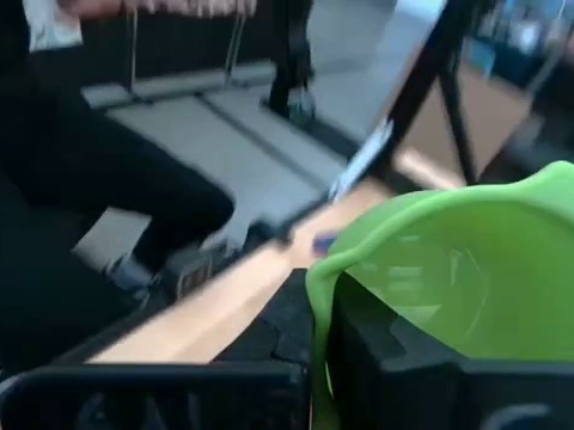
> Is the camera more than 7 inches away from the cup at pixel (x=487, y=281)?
nope
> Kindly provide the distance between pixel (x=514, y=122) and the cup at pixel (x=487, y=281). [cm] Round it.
approximately 211 centimeters
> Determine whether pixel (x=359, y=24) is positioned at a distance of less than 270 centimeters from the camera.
nope
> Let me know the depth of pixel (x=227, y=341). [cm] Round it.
approximately 40 centimeters
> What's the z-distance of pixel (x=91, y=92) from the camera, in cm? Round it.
approximately 231 centimeters
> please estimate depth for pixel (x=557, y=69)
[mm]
approximately 2063 millimeters
